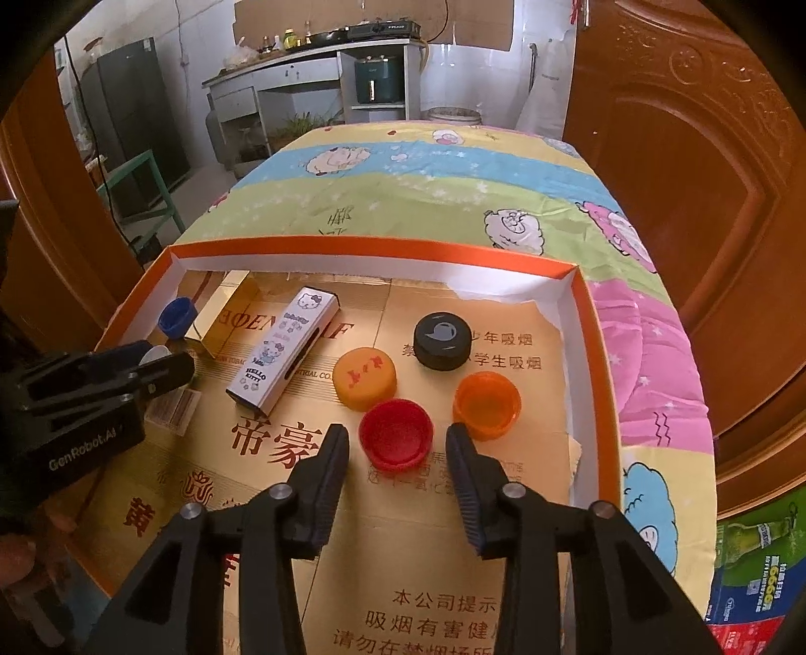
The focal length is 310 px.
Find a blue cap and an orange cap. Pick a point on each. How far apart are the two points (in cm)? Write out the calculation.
Blue cap: at (177, 317), depth ≈ 17.2 cm
Orange cap: at (485, 399), depth ≈ 13.4 cm
Difference across the image ≈ 19.7 cm
Depth difference = 17.2 - 13.4 = 3.8 cm
Distance = √(difference across the image² + depth difference²) = √(19.7² + 3.8²) = 20.1 cm
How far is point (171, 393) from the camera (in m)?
0.149
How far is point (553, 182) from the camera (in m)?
0.284
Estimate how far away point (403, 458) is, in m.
0.123
